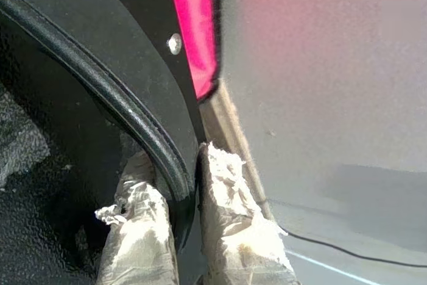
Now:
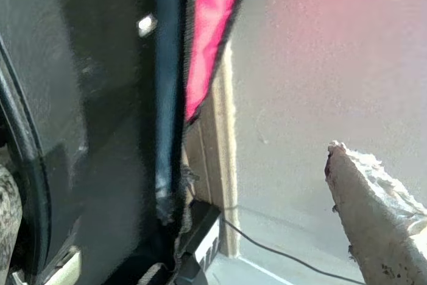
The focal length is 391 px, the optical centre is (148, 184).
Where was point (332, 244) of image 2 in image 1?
[367, 227]
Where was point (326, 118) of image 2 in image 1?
[320, 102]
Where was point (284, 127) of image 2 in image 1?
[284, 117]
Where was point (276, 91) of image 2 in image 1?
[266, 84]
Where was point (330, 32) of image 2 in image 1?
[295, 20]
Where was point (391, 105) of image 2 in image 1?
[377, 80]
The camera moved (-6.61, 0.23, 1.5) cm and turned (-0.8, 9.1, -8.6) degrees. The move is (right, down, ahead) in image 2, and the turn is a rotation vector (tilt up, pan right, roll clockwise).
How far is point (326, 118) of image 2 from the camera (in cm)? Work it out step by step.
Same point in image 1: (320, 102)
Lens distortion: small
Corrected for the turn = (320, 102) rotated by (0.8, -9.1, 8.6) degrees = (261, 122)
Disparity in x = 261 − 326 = -65 px
Pixels from centre = 261 − 148 = 113 px
Depth = (focal length × move right − pixels from centre × move ahead) ÷ disparity = (391 × (-6.61) − 113 × 1.5) ÷ (-65) = (-2584.51 − 169.5) ÷ (-65) = -2754.01 ÷ (-65) = 42.4 cm
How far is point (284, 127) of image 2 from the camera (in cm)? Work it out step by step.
Same point in image 1: (284, 117)
Lens distortion: small
Corrected for the turn = (284, 117) rotated by (0.8, -9.1, 8.6) degrees = (226, 130)
Disparity in x = 226 − 284 = -58 px
Pixels from centre = 226 − 148 = 78 px
Depth = (focal length × move right − pixels from centre × move ahead) ÷ disparity = (391 × (-6.61) − 78 × 1.5) ÷ (-58) = (-2584.51 − 117) ÷ (-58) = -2701.51 ÷ (-58) = 46.6 cm
